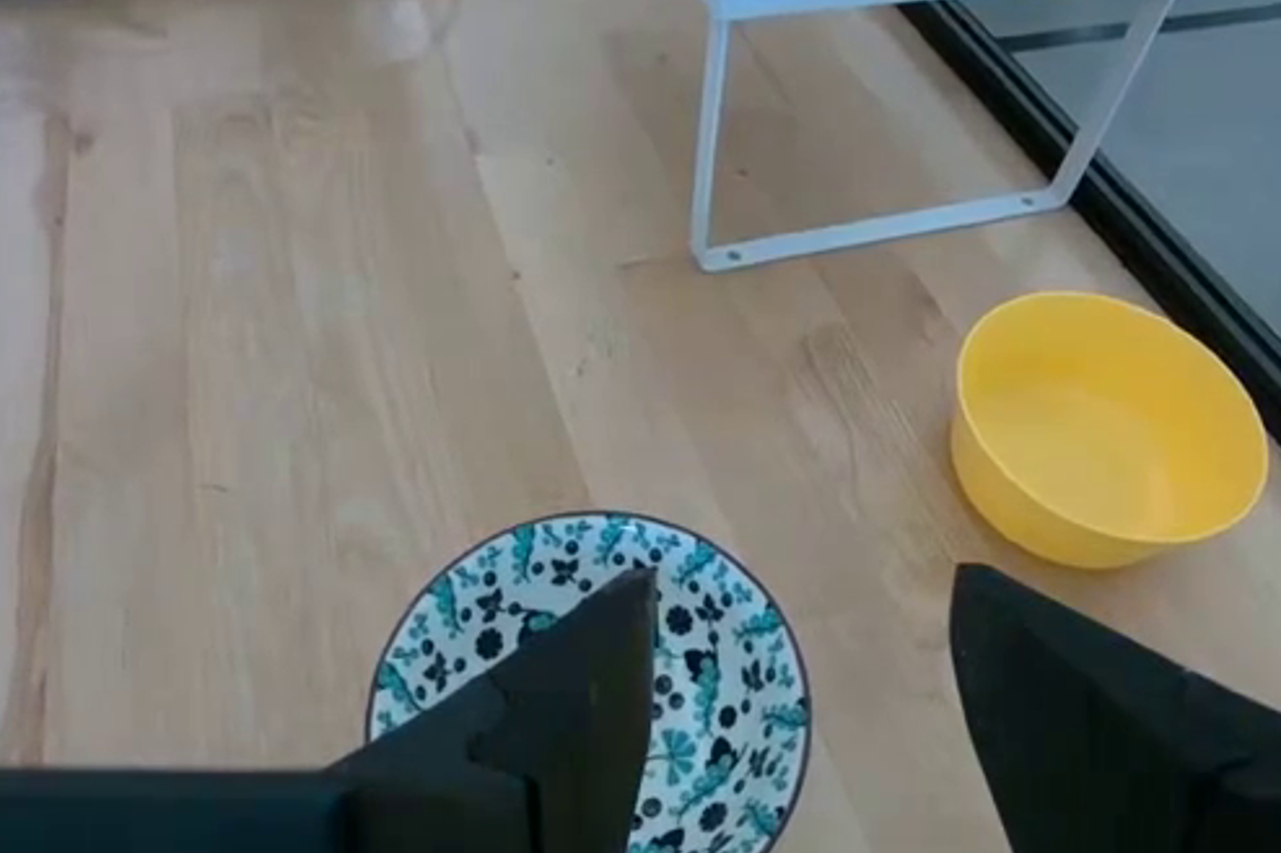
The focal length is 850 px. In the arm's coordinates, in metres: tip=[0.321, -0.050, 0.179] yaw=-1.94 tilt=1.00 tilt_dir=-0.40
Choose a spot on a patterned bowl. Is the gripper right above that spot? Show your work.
Patterned bowl: pixel (732, 696)
Going straight down, the gripper lands at: (728, 844)
Gap right in the picture ≈ 0.003 m
Gap up in the picture ≈ 0.047 m
Picture right, in the arm's axes = (cos(yaw), sin(yaw)) = (cos(-1.94), sin(-1.94)) = (-0.361, -0.933)
Picture up, in the arm's axes = (-sin(yaw), cos(yaw)) = (0.933, -0.361)
Move = gap right × picture right + gap up × picture up = 0.003 × (-0.361, -0.933) + 0.047 × (0.933, -0.361) = (0.043, -0.020) m
New position = tip + move = (0.321, -0.050) + (0.043, -0.020) = (0.364, -0.070) m
Length of the move = √(0.043² + (-0.020)²) = 0.047 m
Lined up (within 0.02 m)? 0.047 ≥ 0.02, so no
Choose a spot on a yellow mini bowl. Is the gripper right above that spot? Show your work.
Yellow mini bowl: pixel (1108, 436)
Going straight down, the gripper lands at: (728, 844)
Gap right in the picture ≈ 0.169 m
Gap up in the picture ≈ 0.176 m
Picture right, in the arm's axes = (cos(yaw), sin(yaw)) = (cos(-1.94), sin(-1.94)) = (-0.361, -0.933)
Picture up, in the arm's axes = (-sin(yaw), cos(yaw)) = (0.933, -0.361)
Move = gap right × picture right + gap up × picture up = 0.169 × (-0.361, -0.933) + 0.176 × (0.933, -0.361) = (0.103, -0.221) m
New position = tip + move = (0.321, -0.050) + (0.103, -0.221) = (0.424, -0.271) m
Length of the move = √(0.103² + (-0.221)²) = 0.244 m
Lined up (within 0.02 m)? 0.244 ≥ 0.02, so no
